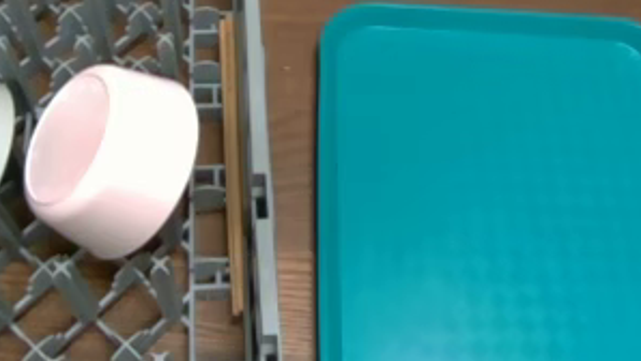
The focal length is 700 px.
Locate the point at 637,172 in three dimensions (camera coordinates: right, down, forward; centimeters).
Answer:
(24.6, -0.6, 54.2)

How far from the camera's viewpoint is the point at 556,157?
0.542 metres

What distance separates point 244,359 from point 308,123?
7.55 inches

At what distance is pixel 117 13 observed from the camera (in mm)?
557

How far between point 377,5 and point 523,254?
0.233 meters

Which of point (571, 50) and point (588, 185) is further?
point (571, 50)

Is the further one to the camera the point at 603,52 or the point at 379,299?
the point at 603,52

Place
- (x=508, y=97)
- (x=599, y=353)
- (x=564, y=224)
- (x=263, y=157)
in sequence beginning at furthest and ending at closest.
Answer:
(x=508, y=97) > (x=564, y=224) > (x=599, y=353) > (x=263, y=157)

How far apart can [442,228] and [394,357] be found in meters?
0.103

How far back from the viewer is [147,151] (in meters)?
0.382

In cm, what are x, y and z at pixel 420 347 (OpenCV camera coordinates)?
(6.6, 11.0, 45.8)

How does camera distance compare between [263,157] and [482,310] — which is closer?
[263,157]

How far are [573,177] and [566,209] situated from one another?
3.0 centimetres

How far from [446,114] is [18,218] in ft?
1.063

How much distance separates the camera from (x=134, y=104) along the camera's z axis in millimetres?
388

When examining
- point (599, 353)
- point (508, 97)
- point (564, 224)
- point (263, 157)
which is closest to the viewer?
point (263, 157)

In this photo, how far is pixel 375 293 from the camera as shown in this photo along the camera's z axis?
474 mm

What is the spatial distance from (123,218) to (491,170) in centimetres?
28.1

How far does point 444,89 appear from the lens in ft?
1.852

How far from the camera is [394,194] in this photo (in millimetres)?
513

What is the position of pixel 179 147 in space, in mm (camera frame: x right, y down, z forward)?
(-79, -18, 392)

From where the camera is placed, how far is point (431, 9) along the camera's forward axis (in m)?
0.583

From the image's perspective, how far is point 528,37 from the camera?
0.599 m
